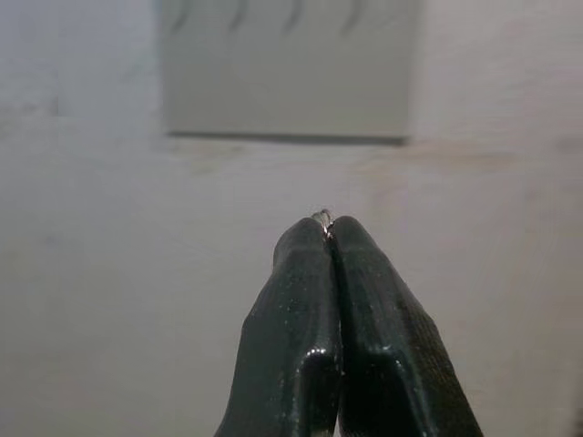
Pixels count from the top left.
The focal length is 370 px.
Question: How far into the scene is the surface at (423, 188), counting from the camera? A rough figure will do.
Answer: 17 inches

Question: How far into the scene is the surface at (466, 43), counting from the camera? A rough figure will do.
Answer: 15 inches

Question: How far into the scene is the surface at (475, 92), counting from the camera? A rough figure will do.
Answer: 15 inches

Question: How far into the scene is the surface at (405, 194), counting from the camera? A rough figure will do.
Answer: 17 inches

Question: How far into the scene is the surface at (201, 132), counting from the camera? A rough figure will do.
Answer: 17 inches

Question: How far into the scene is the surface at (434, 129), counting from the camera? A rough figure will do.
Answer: 16 inches

